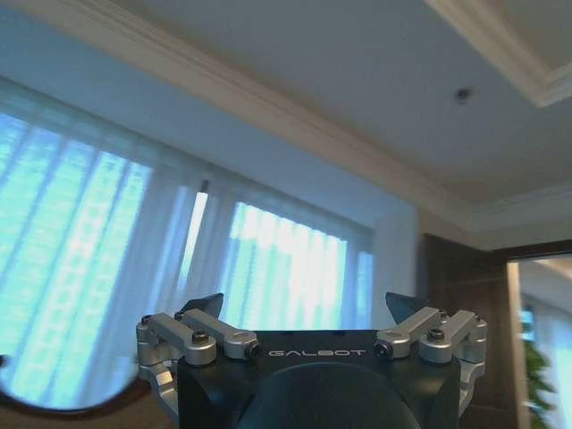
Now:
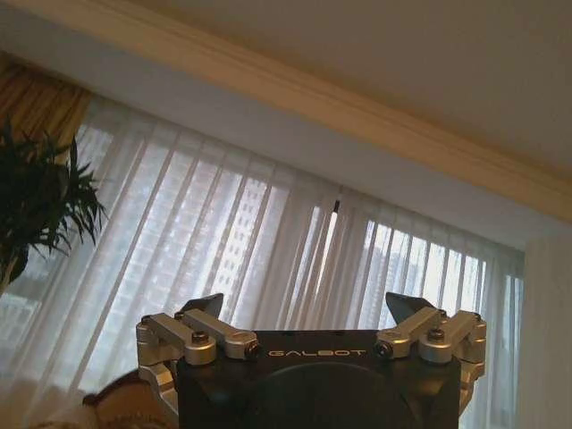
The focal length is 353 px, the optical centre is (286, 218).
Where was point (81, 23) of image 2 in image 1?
out of view
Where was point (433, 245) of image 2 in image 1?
[299, 225]
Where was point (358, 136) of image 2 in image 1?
[224, 107]
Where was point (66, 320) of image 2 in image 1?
out of view
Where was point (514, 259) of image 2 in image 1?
[365, 236]
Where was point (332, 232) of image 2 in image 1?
[201, 214]
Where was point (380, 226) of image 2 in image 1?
[249, 207]
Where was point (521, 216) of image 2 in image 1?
[371, 196]
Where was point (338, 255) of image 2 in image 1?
[207, 236]
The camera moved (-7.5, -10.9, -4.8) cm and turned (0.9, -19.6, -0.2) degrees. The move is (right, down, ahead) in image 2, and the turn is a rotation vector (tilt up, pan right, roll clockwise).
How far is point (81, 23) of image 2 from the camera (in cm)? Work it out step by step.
Match in image 1: out of view, so can't triangulate
Depth by eye ~ 174.4 cm
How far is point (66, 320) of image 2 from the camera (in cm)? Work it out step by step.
Match in image 1: out of view, so can't triangulate
Depth by eye ~ 221.0 cm
